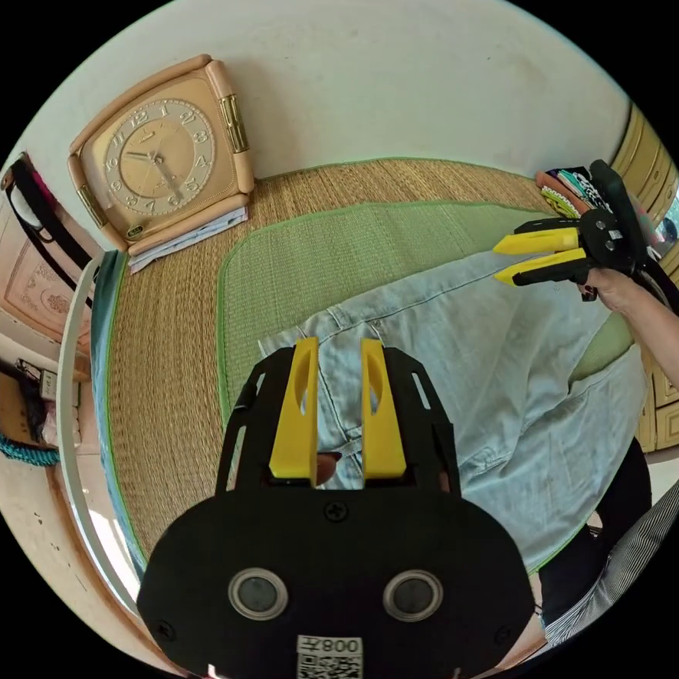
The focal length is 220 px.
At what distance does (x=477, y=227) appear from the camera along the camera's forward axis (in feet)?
1.297

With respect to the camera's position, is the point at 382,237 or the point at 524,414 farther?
the point at 382,237

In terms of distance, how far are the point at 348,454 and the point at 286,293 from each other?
25.0cm

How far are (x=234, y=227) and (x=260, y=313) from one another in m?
0.234

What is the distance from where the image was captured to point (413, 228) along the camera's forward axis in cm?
38.2

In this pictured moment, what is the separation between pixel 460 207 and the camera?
418 millimetres

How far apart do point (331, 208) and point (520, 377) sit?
0.467 metres

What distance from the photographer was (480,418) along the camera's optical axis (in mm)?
247

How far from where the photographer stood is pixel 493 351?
288 mm

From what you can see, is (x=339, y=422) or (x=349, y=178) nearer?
(x=339, y=422)

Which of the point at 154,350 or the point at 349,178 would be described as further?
the point at 349,178

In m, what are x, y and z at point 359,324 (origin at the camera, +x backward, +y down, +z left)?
(-0.283, -0.020, -0.027)

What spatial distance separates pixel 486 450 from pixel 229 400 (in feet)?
1.186

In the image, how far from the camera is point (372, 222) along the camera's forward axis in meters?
0.383

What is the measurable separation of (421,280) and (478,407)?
0.209 meters

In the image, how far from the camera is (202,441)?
0.251 metres

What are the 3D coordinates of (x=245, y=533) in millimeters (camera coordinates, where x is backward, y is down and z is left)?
(-38, 49, 24)

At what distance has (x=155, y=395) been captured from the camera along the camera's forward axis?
0.892 ft

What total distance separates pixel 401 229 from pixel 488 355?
0.276m

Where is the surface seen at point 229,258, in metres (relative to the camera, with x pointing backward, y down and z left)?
(-0.360, -0.154, 0.206)

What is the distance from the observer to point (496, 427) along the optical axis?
0.774ft
